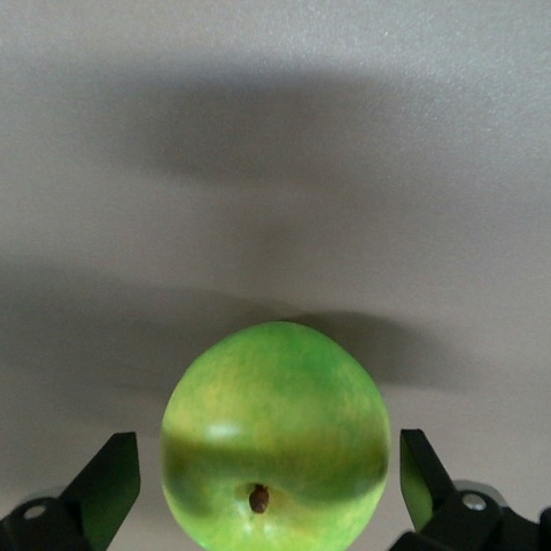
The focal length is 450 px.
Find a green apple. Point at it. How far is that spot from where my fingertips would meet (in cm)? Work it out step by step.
Where the fingertips would meet: at (269, 439), depth ≈ 16.4 cm
Green apple: at (277, 429), depth ≈ 13.3 cm
Ahead = object depth - fingertip depth = 13.3 - 16.4 = -3.1 cm
Right of the fingertips ≈ 0.4 cm
Down from the fingertips ≈ -1.4 cm
Total distance = √(ahead² + right² + down²) = √((-3.1)² + 0.4² + (-1.4)²) = 3.4 cm
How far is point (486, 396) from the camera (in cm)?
19.7
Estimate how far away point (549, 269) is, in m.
0.174
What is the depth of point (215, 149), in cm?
16.5
